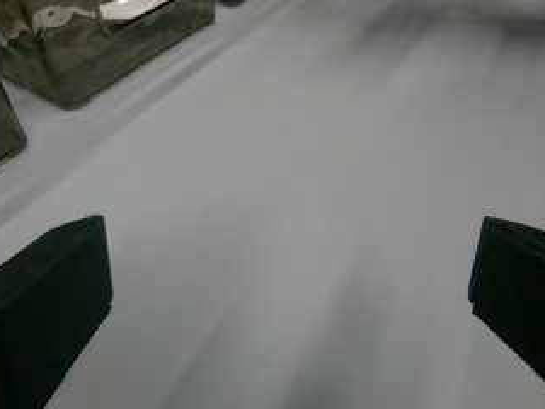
What depth would a depth sensor at the camera report for point (361, 309)?
14.9 cm
Depth to point (455, 53), please.
29.6 cm
Point (361, 309) to point (264, 282), how far?
4.0 cm
Quick check: how far is point (395, 363) from point (213, 319)?
6.9 cm
how about point (58, 80), is it farther than 40 cm from the camera
no
Please tell me the depth of point (339, 363) as seen from the camera.
13.5 cm
how far away is point (264, 282) from the camera in this shot
15.2 cm
